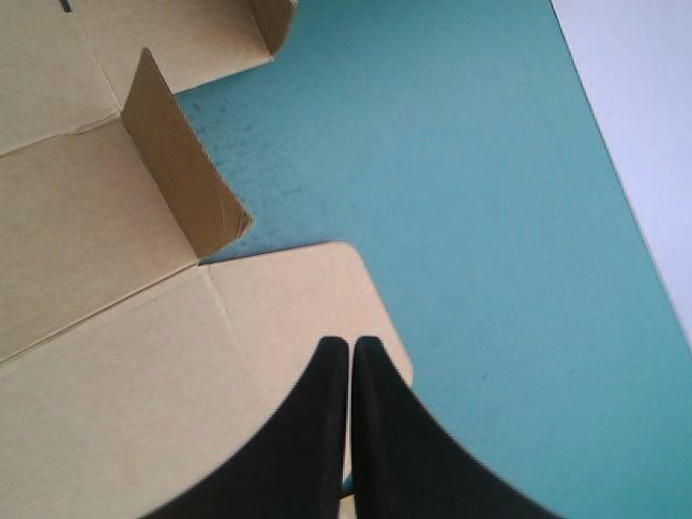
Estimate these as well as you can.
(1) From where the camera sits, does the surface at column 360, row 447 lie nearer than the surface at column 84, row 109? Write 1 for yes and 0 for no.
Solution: 1
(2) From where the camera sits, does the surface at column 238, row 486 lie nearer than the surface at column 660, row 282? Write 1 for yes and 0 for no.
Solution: 1
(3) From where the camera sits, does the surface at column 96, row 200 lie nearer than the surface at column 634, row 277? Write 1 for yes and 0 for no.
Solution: 1
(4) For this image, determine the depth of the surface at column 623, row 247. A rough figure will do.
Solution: 48 cm
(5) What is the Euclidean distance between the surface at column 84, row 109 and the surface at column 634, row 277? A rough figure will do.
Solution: 46 cm
